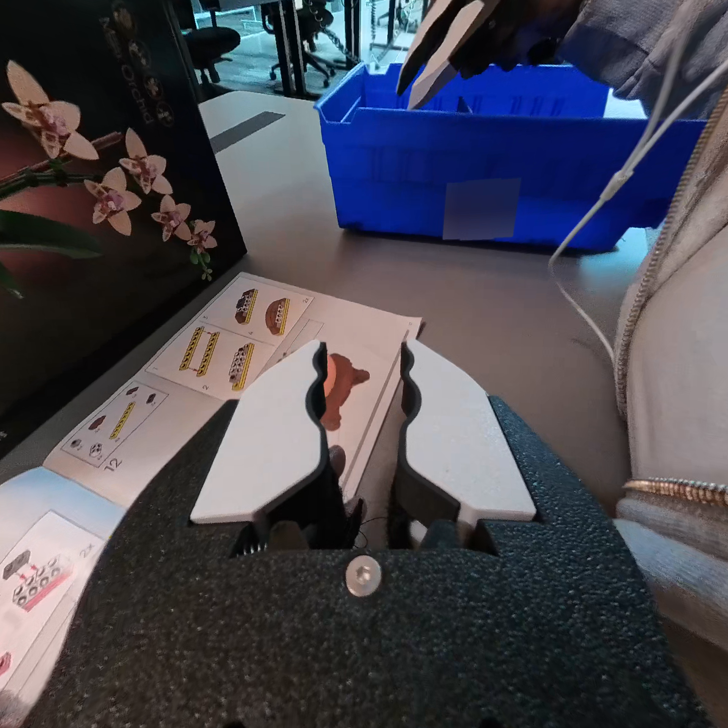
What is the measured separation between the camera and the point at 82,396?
207mm

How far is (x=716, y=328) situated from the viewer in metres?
0.130

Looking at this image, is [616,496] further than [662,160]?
No

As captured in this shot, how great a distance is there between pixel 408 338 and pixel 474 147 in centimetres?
15.5

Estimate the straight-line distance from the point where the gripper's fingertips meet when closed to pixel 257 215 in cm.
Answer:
28.8

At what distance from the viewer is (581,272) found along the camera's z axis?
0.954 feet

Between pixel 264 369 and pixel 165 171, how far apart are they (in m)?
0.147

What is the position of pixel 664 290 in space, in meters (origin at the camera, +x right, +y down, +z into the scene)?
(0.159, -0.039, 0.161)

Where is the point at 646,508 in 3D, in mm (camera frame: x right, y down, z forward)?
(128, 65, 138)

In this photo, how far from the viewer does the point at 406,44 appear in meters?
3.626

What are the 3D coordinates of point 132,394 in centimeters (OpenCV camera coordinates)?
(-15.7, 2.0, 20.7)

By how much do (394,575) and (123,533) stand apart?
0.053 m

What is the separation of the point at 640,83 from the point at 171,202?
0.387 metres

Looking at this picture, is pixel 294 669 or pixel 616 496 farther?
pixel 616 496

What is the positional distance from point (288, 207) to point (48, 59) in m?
0.231

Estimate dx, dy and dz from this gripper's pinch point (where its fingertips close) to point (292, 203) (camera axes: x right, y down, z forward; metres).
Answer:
(-0.086, -0.183, 0.222)

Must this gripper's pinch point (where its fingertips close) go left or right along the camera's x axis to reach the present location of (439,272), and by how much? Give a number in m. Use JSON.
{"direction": "right", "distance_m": 0.072}

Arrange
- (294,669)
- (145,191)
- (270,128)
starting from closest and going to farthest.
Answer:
(294,669), (145,191), (270,128)

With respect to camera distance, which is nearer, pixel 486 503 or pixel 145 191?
pixel 486 503

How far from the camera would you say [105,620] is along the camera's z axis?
0.159 ft

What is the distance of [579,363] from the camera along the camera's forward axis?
0.227 metres

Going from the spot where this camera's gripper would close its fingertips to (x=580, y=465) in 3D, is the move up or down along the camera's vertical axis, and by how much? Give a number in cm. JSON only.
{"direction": "down", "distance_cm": 6.9}

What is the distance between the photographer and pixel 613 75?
26.8 centimetres

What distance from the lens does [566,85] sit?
1.121ft

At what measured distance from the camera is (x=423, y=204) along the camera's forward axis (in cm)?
28.3

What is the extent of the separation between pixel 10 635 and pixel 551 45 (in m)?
0.554

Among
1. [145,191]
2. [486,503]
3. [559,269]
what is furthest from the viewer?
[559,269]
